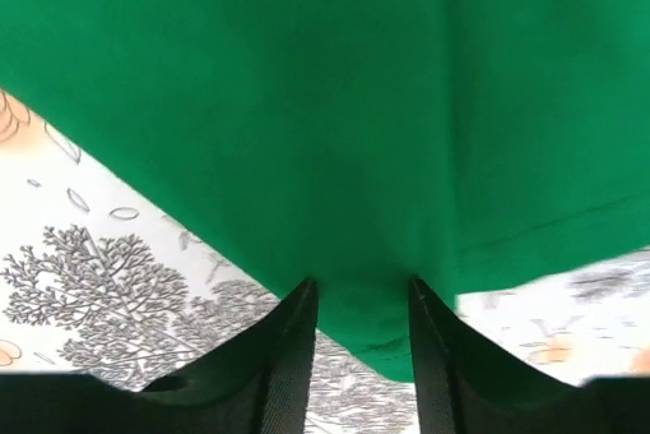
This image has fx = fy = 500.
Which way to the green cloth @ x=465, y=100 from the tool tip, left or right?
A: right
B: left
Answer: A
